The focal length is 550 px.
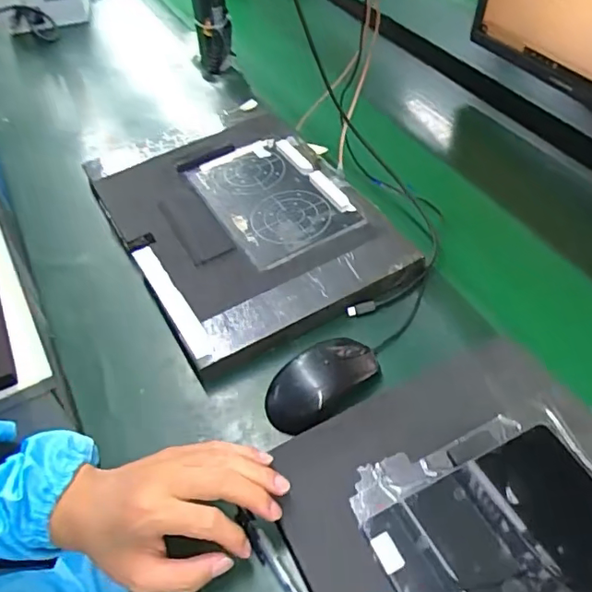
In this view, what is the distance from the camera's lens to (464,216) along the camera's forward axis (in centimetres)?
67.7

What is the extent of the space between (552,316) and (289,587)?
0.421m

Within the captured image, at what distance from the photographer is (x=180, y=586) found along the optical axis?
1.223 feet

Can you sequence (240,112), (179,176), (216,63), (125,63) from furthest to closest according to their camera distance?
(125,63)
(216,63)
(240,112)
(179,176)

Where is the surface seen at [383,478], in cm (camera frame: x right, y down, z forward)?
(6.7, 14.0, 42.5)

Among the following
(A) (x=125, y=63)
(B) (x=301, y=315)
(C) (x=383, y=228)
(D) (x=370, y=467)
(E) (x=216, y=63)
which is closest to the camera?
(D) (x=370, y=467)

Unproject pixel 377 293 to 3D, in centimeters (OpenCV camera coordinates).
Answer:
(8.3, -0.2, 56.0)

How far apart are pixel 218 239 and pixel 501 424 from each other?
0.336 m

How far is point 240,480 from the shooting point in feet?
1.282

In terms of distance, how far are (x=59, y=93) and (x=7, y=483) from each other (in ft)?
2.246

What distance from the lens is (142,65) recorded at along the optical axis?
1021mm

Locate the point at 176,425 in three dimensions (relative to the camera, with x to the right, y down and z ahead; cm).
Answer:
(-10.6, 11.5, 49.1)

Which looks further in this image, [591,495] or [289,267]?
[591,495]

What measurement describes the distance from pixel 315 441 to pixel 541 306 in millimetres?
346

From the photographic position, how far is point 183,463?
0.398 m

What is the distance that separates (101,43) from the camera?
3.629 ft

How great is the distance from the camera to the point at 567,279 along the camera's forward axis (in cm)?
63.3

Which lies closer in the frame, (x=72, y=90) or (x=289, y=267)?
(x=289, y=267)

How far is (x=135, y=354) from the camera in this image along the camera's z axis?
536 mm

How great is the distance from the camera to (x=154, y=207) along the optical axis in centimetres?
62.5

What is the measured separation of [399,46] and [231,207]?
1.686 feet

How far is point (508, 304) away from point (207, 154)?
41.0 centimetres

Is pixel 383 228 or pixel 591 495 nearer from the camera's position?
pixel 383 228
